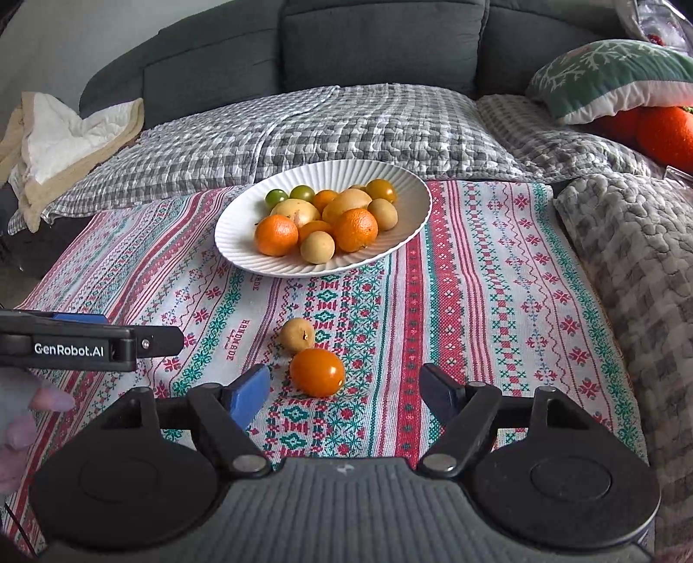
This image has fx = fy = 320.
Say how far pixel (367, 215) is from pixel (173, 126).
A: 438 mm
B: 896 mm
-> B
what is distance of pixel (560, 138) to the camera
A: 331 mm
B: 184 mm
C: 594 mm
-> A
Say the depth of pixel (582, 275).
A: 57 mm
B: 115 mm
C: 233 mm
D: 470 mm
-> C
Quick check: how far is pixel (315, 98) from pixel (560, 138)?
A: 220 mm
B: 542 mm
C: 345 mm
-> B
Checking: how far is pixel (582, 275) from pixel (292, 267)?
A: 387 mm
B: 258 mm
C: 172 mm
D: 115 mm
-> B
What's the camera's distance to pixel (315, 98)?
A: 652 mm
B: 339 mm
-> A
Distance of pixel (367, 215) from the lens?
A: 120 mm
B: 174 mm
C: 253 mm
D: 83 mm
-> C
